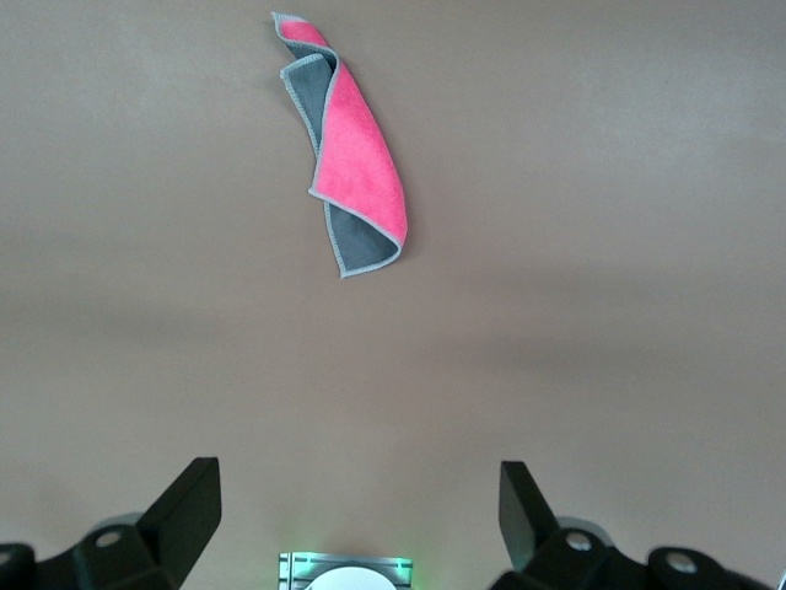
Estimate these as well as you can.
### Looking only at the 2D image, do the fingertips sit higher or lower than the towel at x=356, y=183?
Lower

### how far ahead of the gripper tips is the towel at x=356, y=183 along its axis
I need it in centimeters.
37.7 cm

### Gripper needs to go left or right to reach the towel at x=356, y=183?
Left

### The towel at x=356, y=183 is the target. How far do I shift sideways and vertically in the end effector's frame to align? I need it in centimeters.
2.9 cm left, 14.1 cm up

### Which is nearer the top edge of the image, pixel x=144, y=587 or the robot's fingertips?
The robot's fingertips

